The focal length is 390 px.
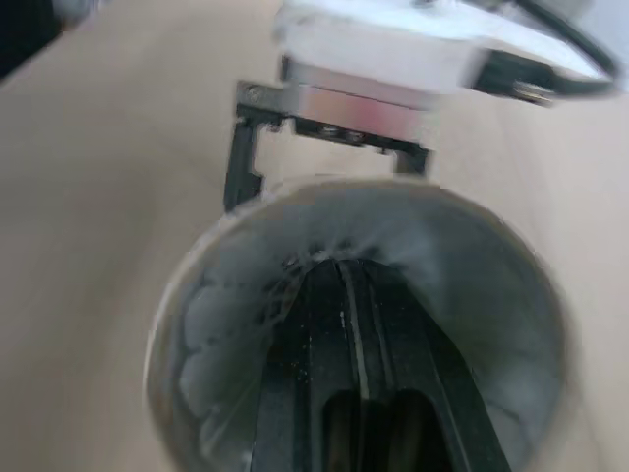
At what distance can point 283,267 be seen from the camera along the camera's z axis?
0.09m

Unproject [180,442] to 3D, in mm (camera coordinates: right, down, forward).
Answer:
(-26, 38, 71)

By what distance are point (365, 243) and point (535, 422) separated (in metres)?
0.05

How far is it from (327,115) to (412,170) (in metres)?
0.04

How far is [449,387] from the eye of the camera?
0.06m

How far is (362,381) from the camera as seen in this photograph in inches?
2.27

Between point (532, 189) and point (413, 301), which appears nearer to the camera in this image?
point (413, 301)

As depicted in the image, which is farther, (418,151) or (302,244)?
(418,151)

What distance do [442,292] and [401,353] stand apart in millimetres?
33

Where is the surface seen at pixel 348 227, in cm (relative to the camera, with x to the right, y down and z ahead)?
(0.7, -0.2, 8.9)

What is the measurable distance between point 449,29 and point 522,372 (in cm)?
7.5

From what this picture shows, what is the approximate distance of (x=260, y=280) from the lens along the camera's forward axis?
86 millimetres

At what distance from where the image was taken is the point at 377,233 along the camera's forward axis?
3.60 inches

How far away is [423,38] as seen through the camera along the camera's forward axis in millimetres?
85

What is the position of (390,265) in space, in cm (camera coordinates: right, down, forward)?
(1.8, 0.7, 9.2)

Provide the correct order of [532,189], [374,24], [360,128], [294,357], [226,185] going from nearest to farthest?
[294,357] < [374,24] < [360,128] < [226,185] < [532,189]

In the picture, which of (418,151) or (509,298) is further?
(418,151)

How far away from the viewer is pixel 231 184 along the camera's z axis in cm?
15.2

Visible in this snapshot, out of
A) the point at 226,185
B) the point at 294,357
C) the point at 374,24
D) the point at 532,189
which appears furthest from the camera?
the point at 532,189

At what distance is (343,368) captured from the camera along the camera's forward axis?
0.06 metres

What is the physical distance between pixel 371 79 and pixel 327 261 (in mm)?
47

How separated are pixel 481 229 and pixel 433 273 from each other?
1.9cm

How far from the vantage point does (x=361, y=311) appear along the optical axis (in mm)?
68
